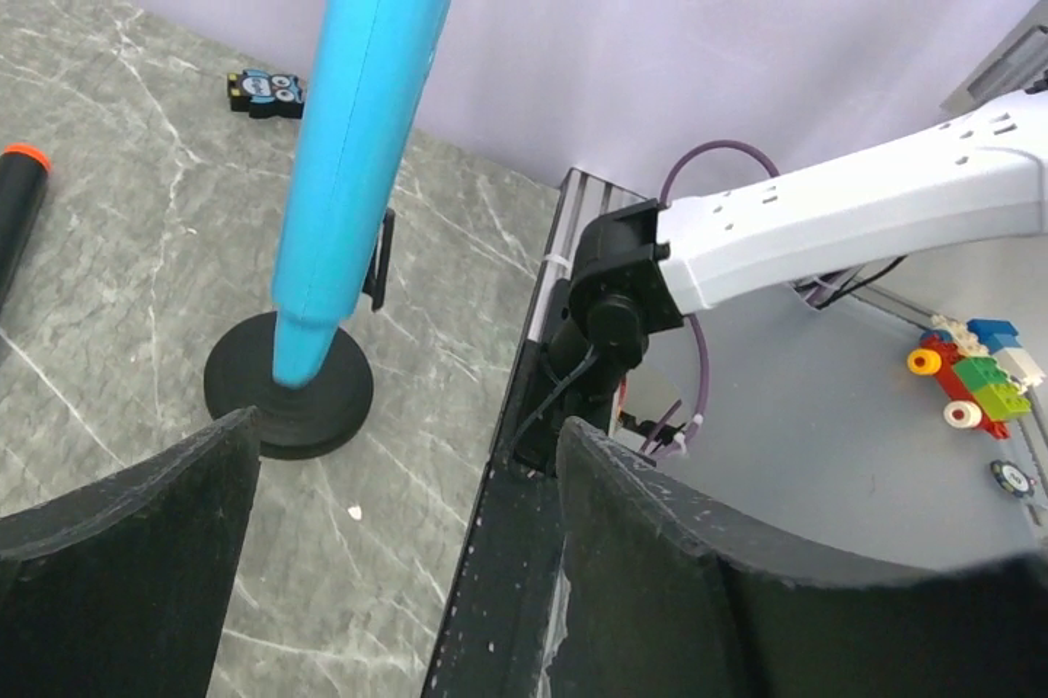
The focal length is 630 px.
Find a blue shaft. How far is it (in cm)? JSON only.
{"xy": [382, 32], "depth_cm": 16.9}
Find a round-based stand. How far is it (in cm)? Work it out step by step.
Location: (313, 418)
Edges: (205, 368), (368, 410)
Size in pixels = √((368 − 205)² + (410 − 368)²) = 168 px
Real size ≈ 11.3 cm
Distance = focal length × real size / size in pixels = 630 × 11.3 / 168 = 42.4 cm
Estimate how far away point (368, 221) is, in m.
0.20
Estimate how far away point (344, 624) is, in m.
0.36
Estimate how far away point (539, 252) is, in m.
0.61
